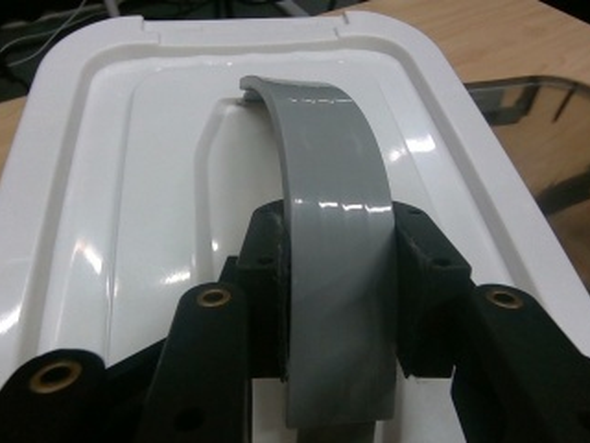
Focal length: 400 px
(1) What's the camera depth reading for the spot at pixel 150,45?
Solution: Around 0.204 m.
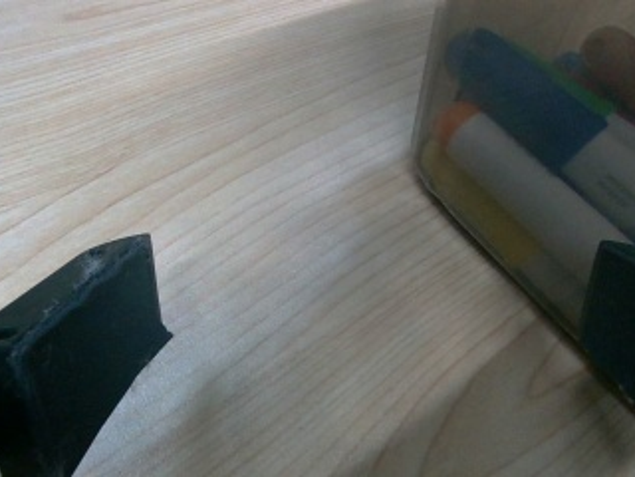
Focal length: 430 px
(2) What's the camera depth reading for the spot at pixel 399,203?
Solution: Around 0.149 m.
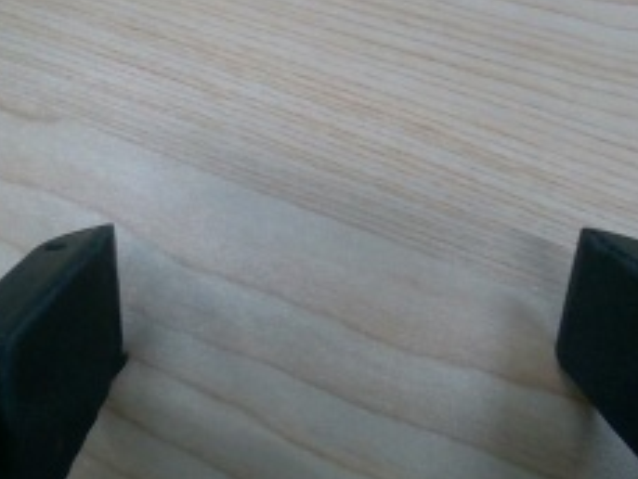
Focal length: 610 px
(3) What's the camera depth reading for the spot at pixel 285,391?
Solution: Around 0.101 m.
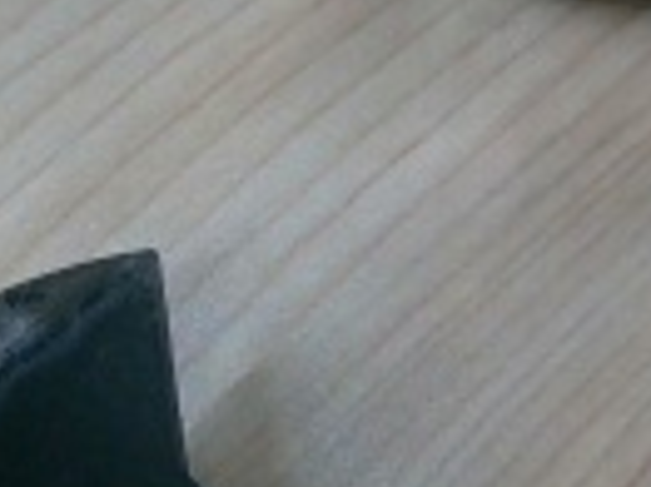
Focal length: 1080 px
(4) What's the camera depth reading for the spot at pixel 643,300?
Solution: Around 0.101 m.
